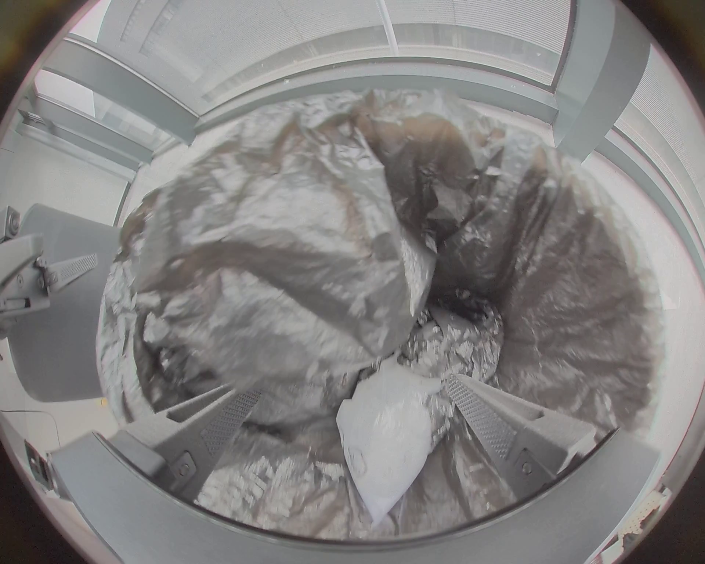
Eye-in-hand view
### Camera distance of point (x=509, y=389)?
0.196 m

